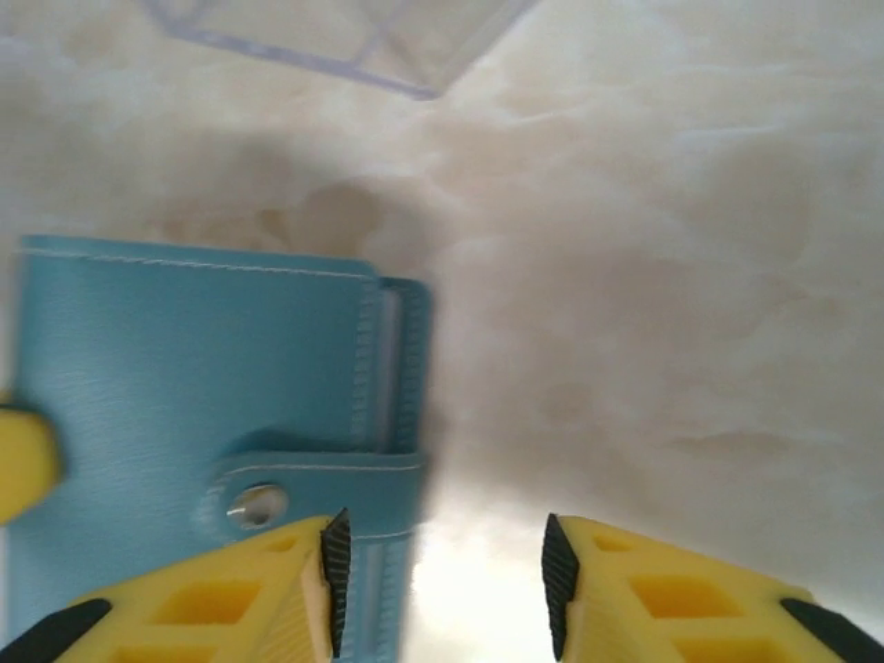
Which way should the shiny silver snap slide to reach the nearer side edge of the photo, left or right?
left

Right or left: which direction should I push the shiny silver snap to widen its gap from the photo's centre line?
left

